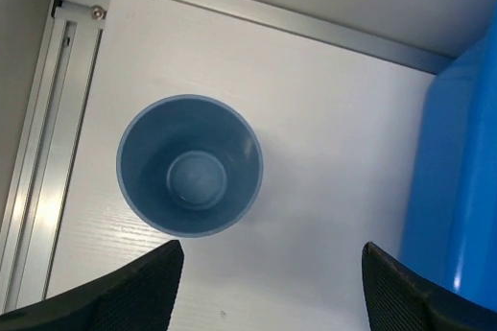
**Question:** To reach the cup located at (190, 177) starting at the aluminium rail located at (46, 162), which would be the wrong way to move in the image, left or right?
[A] left
[B] right
**Answer:** [A]

**Question:** With the least rotation, the arm should get the aluminium rail located at (46, 162) off the edge of the image. Should the camera yaw right or left?
[A] left
[B] right
**Answer:** [B]

